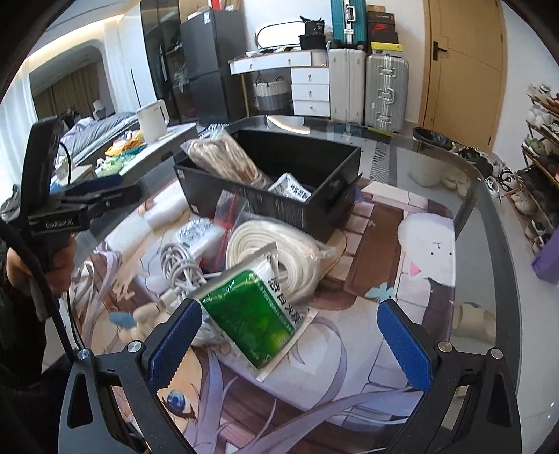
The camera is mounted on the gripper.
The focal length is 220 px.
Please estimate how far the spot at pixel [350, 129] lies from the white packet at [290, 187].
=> 344 mm
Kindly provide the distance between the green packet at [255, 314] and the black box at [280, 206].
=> 78 mm
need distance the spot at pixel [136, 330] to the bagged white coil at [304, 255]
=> 142 mm
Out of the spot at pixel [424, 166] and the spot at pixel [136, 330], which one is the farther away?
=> the spot at pixel [424, 166]
